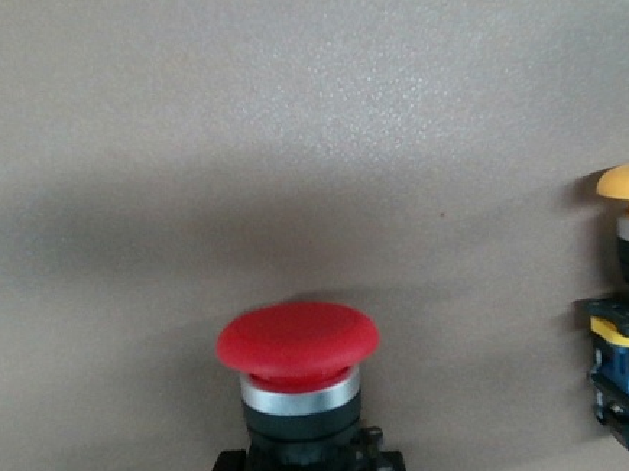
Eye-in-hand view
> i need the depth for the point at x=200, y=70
Approximately 14.6 centimeters.
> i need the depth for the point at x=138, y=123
Approximately 14.8 centimeters.
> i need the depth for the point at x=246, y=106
Approximately 14.7 centimeters.
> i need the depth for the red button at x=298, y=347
Approximately 12.1 centimeters.
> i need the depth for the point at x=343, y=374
Approximately 12.5 centimeters.
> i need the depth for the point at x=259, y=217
Approximately 15.1 centimeters.
